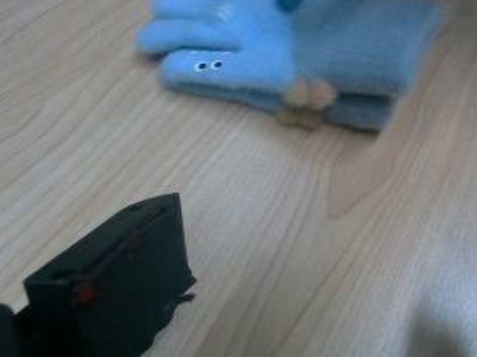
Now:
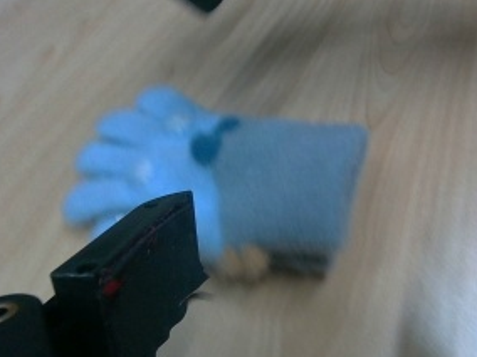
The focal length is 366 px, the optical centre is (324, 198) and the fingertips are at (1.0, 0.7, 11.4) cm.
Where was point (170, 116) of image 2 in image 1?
out of view
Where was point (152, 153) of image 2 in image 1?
[233, 0]
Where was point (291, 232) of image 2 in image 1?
[366, 69]
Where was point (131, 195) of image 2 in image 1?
[209, 30]
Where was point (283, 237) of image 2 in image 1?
[356, 74]
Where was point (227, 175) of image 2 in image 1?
[307, 22]
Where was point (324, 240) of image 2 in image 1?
[396, 79]
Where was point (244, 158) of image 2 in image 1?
[324, 11]
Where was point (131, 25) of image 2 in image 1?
out of view
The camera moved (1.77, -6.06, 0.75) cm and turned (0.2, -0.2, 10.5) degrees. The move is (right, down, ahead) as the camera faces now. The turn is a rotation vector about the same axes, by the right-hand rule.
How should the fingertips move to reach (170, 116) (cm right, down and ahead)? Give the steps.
Same point in image 1: out of view, so can't triangulate
Depth ≈ 17.3 cm
Right of the camera = (x − centre x) × depth ÷ focal length = (170 − 324) × 17.3 ÷ 366 = -7.3 cm
Down from the camera = (y − centre y) × depth ÷ focal length = (116 − 198) × 17.3 ÷ 366 = -3.9 cm
From the fingertips = (right, down, depth) − fingertips = (-7.3, -3.9, 17.3) − (1.0, 0.7, 11.4) = (-8.3, -4.6, 5.9) cm
Between the fingers? no
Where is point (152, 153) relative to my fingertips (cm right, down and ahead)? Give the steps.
Same point in image 1: (233, 0)
Lens distortion: small
Corrected for the turn = (233, 0) rotated by (-0.2, 0.2, -10.5) degrees = (200, 22)
Shift in y = 22 − 153 = -131 px
Pixels from centre = 22 − 198 = -176 px
Depth = (focal length × move down − pixels from centre × move ahead) ÷ shift = (366 × (-6.06) − (-176) × 0.75) ÷ (-131) = (-2217.96 − (-132)) ÷ (-131) = -2085.96 ÷ (-131) = 15.9 cm
Right of the camera = (x − centre x) × depth ÷ focal length = (152 − 324) × 15.9 ÷ 366 = -7.5 cm
Down from the camera = (y − centre y) × depth ÷ focal length = (153 − 198) × 15.9 ÷ 366 = -2.0 cm
From the fingertips = (right, down, depth) − fingertips = (-7.5, -2.0, 15.9) − (1.0, 0.7, 11.4) = (-8.5, -2.7, 4.5) cm
Between the fingers? no
